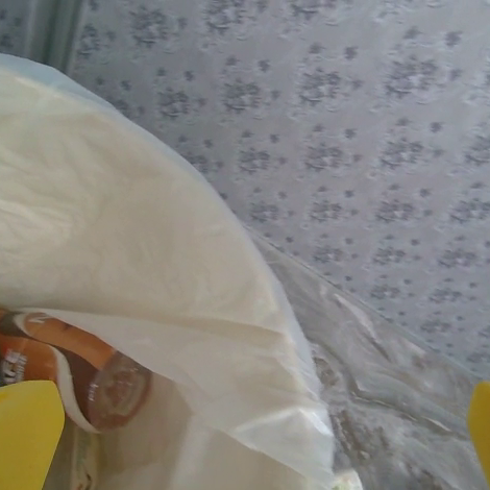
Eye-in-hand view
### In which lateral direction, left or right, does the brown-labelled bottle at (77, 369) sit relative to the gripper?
left

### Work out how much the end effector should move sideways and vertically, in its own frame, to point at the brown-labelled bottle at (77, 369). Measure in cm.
left: 10.6 and down: 9.0

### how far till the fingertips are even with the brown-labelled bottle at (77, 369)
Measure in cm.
11.1

